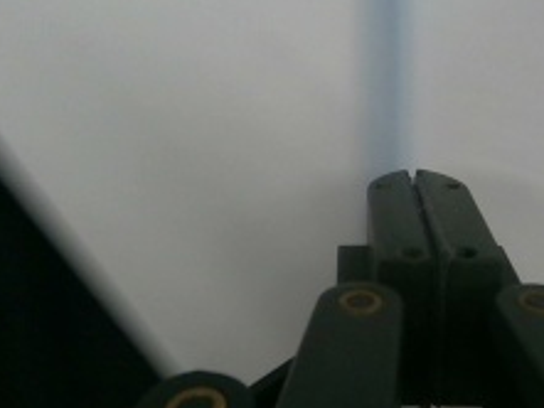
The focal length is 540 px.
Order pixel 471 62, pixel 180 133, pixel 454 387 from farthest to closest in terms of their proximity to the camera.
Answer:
1. pixel 180 133
2. pixel 471 62
3. pixel 454 387

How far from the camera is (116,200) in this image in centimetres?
14.0

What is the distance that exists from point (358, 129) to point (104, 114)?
0.214ft

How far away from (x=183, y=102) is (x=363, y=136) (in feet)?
0.15

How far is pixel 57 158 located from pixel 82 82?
0.067 feet

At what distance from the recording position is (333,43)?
4.84 inches

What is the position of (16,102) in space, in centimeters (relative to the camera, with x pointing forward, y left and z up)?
(15.2, 6.6, 2.7)

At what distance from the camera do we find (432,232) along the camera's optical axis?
0.253ft

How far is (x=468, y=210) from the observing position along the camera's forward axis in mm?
81

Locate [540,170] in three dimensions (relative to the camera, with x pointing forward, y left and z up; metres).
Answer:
(0.105, -0.056, 0.007)

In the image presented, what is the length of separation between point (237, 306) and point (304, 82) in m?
0.05

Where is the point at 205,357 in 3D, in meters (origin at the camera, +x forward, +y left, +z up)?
(0.130, 0.015, -0.036)

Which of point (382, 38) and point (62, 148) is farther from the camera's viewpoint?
point (62, 148)

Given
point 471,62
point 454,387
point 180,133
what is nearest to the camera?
point 454,387

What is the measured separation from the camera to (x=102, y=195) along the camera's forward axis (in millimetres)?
142

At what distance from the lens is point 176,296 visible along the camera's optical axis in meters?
0.13

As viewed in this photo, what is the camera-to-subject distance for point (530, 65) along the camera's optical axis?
10.7cm

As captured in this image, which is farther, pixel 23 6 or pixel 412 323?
pixel 23 6

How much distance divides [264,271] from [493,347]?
0.223 feet

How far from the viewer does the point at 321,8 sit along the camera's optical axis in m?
0.12

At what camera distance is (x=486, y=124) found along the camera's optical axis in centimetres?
11.0

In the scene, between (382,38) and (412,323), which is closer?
(412,323)

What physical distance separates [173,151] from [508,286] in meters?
0.09
